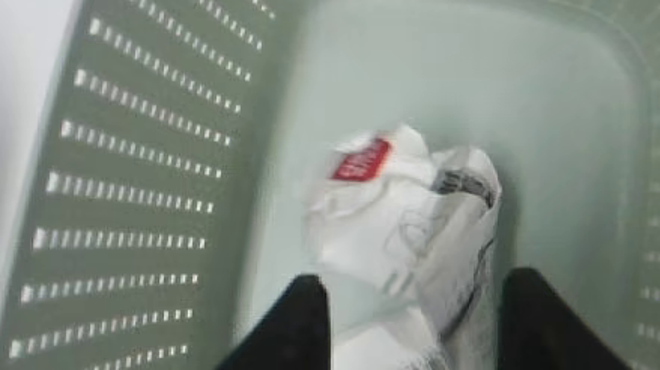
gripper has to go left to reach the basket at pixel (609, 14)?
no
How far in front of the end effector tip, along its axis, is the basket at pixel (609, 14)? (in cm) Round it.
12
